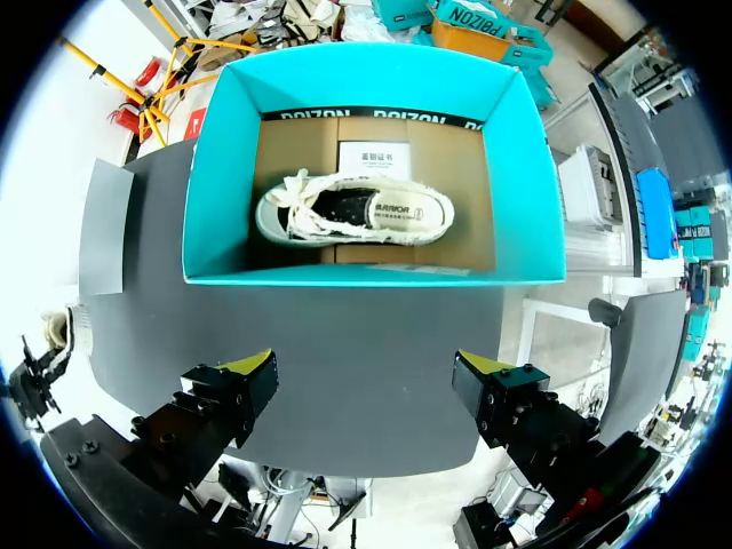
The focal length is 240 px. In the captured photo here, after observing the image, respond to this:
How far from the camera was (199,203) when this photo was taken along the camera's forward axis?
0.690 ft

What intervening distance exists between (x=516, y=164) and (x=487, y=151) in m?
0.087

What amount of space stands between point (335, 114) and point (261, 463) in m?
0.682

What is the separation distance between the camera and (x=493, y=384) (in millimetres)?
74

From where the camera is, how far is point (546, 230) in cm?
22.3

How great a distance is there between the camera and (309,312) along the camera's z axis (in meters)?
0.349

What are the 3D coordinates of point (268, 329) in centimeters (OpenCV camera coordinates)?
(-15.5, 9.1, 34.9)

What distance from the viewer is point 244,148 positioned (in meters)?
0.295

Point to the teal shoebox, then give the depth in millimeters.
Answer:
(366, 74), 245 millimeters

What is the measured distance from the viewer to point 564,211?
0.361 meters

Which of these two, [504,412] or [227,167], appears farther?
[227,167]

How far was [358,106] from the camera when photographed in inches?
12.26

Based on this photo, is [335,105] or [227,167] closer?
[227,167]

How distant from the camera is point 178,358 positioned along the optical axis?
0.346 meters

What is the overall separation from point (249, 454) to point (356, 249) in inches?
18.60

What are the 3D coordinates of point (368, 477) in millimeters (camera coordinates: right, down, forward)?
(3, 415, 355)

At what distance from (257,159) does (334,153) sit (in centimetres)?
13.0
